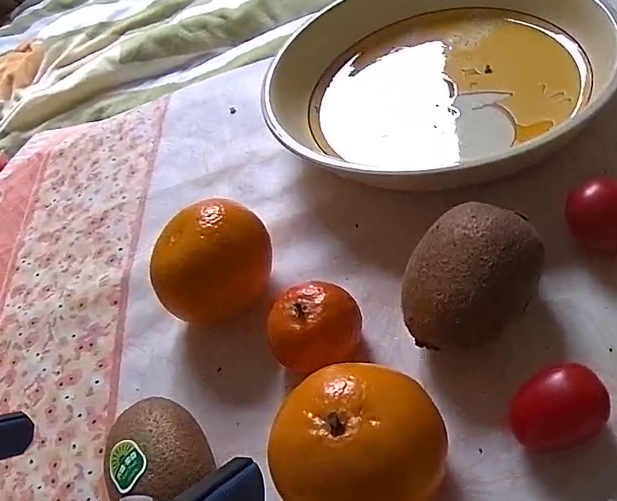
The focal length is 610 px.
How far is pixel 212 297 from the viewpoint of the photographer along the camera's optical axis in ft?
0.890

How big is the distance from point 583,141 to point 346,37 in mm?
172

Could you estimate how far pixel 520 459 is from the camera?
20.4cm

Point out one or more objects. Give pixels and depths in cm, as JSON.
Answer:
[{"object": "stickered kiwi", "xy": [159, 448], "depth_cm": 22.0}, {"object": "flowered quilt", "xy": [67, 19], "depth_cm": 108.9}, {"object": "large orange", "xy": [358, 452], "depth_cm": 18.1}, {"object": "empty cream plate", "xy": [598, 11], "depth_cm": 30.2}]

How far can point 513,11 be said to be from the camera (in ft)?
1.178

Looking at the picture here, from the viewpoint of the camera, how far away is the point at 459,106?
12.70 inches

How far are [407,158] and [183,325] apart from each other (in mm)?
139

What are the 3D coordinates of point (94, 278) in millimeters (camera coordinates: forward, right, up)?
(348, -127, -13)

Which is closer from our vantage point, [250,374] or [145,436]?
[145,436]

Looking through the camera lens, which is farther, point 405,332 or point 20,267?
point 20,267

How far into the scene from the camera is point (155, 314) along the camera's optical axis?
0.314 m

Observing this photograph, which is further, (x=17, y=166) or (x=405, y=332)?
(x=17, y=166)

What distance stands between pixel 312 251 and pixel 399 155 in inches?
2.64

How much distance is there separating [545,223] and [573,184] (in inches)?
1.09

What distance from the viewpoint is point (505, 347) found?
0.769 feet

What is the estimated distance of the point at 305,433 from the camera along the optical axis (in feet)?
0.629

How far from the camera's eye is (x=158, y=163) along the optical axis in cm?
39.7

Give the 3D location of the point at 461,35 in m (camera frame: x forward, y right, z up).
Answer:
(0.362, 0.090, 0.137)
